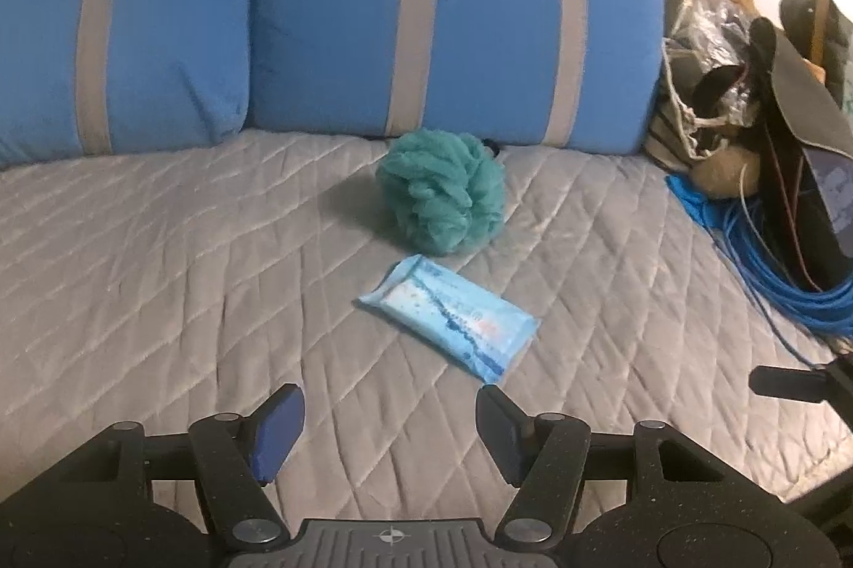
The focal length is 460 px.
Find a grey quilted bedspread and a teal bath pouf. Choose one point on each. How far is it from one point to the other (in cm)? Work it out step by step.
Grey quilted bedspread: pixel (117, 279), depth: about 34.3 cm
Teal bath pouf: pixel (443, 194), depth: about 39.3 cm
Offset in the image plane: about 28.9 cm
Depth offset = 39.3 - 34.3 = 5.0 cm
Total distance = sqrt(offset in the image plane^2 + depth offset^2) = sqrt(28.9^2 + 5.0^2) = 29.3 cm
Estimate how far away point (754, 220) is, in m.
0.494
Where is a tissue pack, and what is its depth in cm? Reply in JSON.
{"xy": [447, 317], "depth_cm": 34.4}
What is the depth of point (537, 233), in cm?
46.7
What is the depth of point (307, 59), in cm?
49.1
